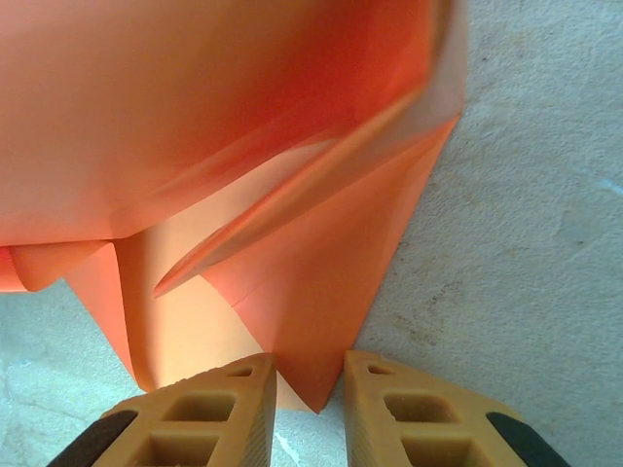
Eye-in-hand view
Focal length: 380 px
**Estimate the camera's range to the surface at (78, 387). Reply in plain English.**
137 millimeters.

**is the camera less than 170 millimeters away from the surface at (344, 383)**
Yep.

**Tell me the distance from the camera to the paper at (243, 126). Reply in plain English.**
It's about 76 millimeters away.

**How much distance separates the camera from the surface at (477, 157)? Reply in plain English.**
77 millimeters.

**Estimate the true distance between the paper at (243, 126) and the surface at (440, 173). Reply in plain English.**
Roughly 41 millimeters.

